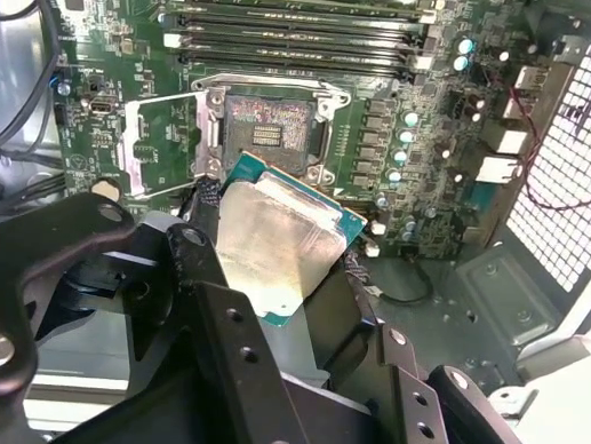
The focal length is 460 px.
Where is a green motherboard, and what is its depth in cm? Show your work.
Pixel: (374, 98)
Edge pixels: (58, 127), (521, 127)
Span in the image = 521 - 58 = 463 px
Physical span: about 29.9 cm
Distance = focal length * physical span / span in the image = 460 * 29.9 / 463 = 29.7 cm
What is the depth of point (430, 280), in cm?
33.7
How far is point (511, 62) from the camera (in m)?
0.272
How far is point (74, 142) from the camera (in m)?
0.314
